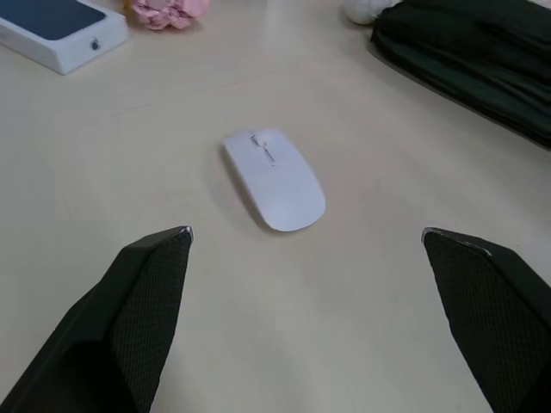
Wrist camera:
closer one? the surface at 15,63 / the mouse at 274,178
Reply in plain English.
The closer one is the mouse at 274,178.

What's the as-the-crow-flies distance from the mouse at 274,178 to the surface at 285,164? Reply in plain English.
Around 1.8 centimetres.

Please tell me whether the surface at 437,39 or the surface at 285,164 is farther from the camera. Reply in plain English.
The more distant is the surface at 437,39.

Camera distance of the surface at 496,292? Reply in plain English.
6.9 centimetres.

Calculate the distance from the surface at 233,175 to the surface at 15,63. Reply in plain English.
Straight line: 25.6 centimetres.

